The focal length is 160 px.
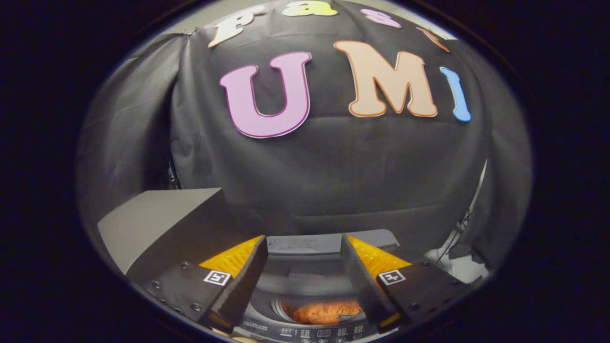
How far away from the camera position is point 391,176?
448mm

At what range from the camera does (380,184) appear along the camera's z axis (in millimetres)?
462

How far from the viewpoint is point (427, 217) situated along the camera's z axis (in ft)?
1.681

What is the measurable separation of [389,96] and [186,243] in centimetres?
56.3

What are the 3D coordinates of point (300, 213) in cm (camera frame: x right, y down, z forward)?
(-2.9, 14.6, 54.0)

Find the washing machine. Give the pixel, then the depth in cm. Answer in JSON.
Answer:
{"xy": [305, 245], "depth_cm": 36.9}

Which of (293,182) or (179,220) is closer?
(179,220)

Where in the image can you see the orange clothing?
(329,312)

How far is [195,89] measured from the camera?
14.37 inches

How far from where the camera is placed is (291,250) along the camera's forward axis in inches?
13.94

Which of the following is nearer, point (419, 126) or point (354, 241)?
point (354, 241)

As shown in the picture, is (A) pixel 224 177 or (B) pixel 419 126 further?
(A) pixel 224 177

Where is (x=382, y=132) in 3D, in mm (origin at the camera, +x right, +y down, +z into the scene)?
(208, -146, 390)

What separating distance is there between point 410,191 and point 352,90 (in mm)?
419

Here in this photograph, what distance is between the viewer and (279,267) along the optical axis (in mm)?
305

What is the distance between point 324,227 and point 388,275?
50.6cm

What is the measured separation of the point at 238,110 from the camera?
16.05 inches

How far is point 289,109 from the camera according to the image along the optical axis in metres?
0.384

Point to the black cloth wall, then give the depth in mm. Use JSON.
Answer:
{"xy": [333, 166], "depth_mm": 454}

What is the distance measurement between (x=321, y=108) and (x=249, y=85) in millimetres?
238
